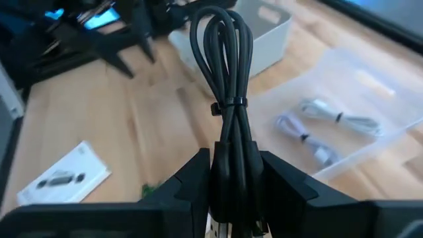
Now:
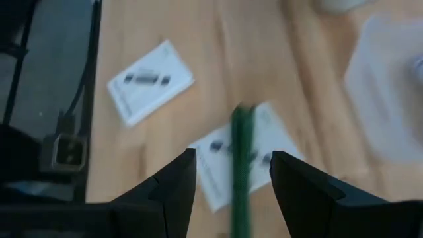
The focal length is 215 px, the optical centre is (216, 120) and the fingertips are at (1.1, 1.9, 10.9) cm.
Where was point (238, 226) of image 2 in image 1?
out of view
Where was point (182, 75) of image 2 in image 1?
[97, 168]
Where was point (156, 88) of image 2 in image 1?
[71, 186]
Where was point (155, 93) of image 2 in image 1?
[70, 191]
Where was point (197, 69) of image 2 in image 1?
[111, 161]
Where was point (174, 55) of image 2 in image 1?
[90, 152]
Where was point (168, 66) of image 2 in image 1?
[83, 164]
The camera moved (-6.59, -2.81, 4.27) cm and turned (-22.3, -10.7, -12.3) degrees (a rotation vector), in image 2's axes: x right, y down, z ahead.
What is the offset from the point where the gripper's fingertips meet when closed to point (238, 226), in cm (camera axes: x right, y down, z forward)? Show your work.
Match in image 1: out of view, so can't triangulate
Depth by eye ≈ 23.1 cm
Right of the camera = (x - centre x) * depth / focal length = (238 - 216) * 23.1 / 215 = 2.4 cm
Down from the camera = (y - centre y) * depth / focal length = (226 - 120) * 23.1 / 215 = 11.4 cm
From the fingertips = (right, down, depth) - fingertips = (2.4, 11.4, 23.1) - (1.1, 1.9, 10.9) = (1.3, 9.5, 12.2) cm
Between the fingers? no
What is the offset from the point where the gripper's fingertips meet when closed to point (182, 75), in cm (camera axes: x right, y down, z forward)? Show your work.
Match in image 1: (97, 168)
Lens distortion: small
Corrected for the turn = (97, 168) rotated by (22.3, 10.7, 12.3) degrees = (146, 63)
Shift in x = 146 - 182 = -36 px
Pixels from centre = 146 - 216 = -70 px
Depth = (focal length * move right - pixels from centre * move ahead) / shift = (215 * (-6.59) - (-70) * 4.27) / (-36) = (-1416.85 - (-298.9)) / (-36) = -1117.95 / (-36) = 31.1 cm
Right of the camera ≈ -4.9 cm
Down from the camera ≈ -6.7 cm
From the fingertips = (right, down, depth) - fingertips = (-4.9, -6.7, 31.1) - (1.1, 1.9, 10.9) = (-6.0, -8.6, 20.2) cm
Between the fingers? no
